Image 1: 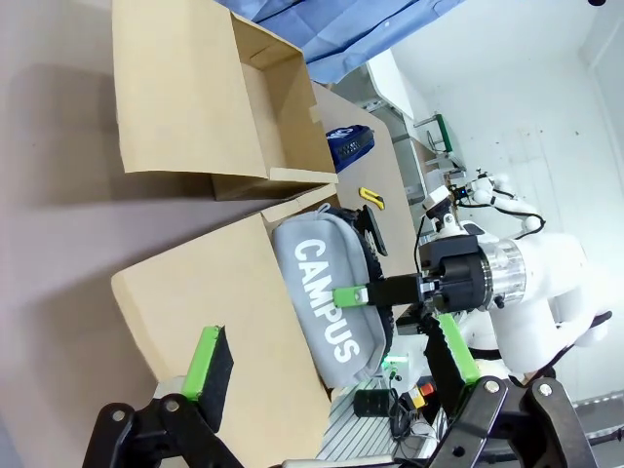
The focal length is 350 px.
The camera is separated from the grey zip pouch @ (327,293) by 16 inches.
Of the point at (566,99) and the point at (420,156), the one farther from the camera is the point at (566,99).
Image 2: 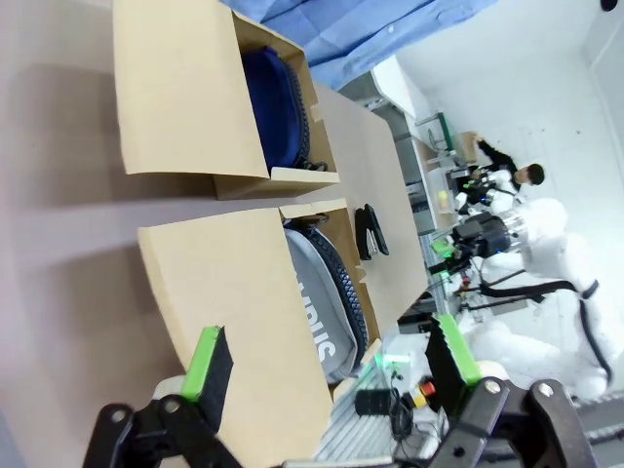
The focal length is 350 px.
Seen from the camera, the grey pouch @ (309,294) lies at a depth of 16 inches.
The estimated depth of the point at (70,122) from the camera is 11 inches.
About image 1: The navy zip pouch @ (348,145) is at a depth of 25 inches.
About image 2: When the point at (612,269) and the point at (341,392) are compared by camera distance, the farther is the point at (612,269).
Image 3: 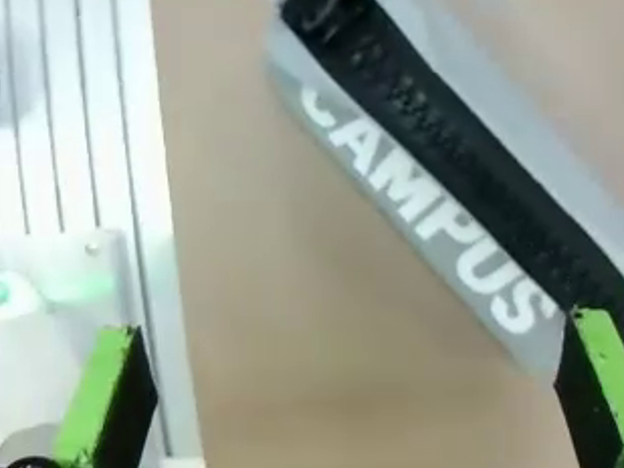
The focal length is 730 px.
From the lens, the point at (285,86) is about 14 inches away.
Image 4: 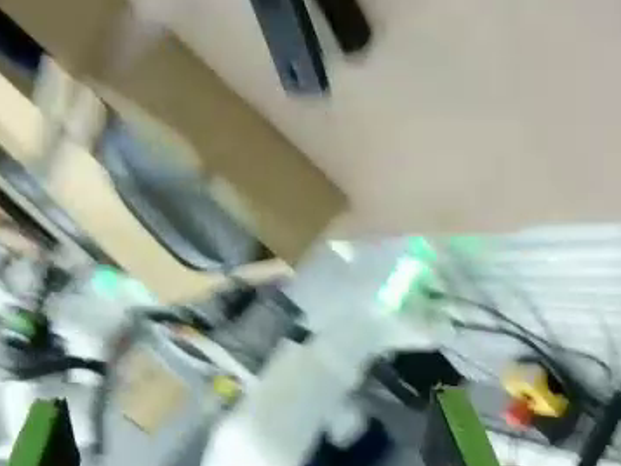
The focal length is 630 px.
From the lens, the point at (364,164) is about 20 inches away.
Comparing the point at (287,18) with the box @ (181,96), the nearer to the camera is the point at (287,18).
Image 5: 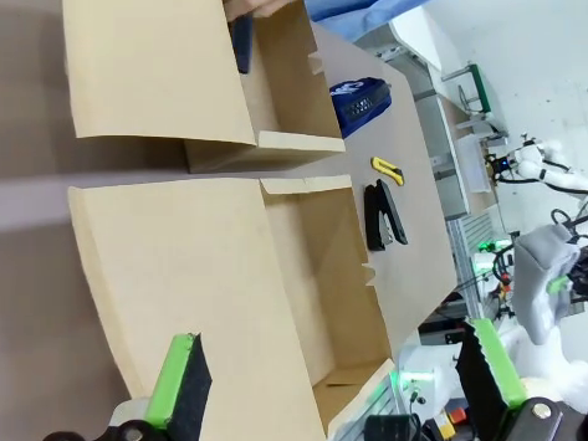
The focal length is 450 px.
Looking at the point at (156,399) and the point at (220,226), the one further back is the point at (220,226).
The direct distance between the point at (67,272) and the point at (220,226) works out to 5 inches.
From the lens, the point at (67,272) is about 12 inches away.
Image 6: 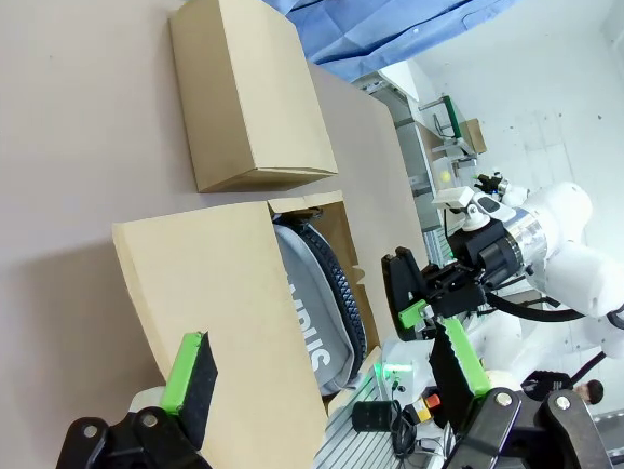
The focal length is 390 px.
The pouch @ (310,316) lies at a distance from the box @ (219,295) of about 6 inches.
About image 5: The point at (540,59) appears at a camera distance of 106 inches.
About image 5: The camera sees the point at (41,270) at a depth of 11 inches.
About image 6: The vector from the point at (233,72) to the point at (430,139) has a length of 78 inches.
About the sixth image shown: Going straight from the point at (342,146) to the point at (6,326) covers 27 inches.
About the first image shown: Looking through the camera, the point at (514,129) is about 105 inches away.
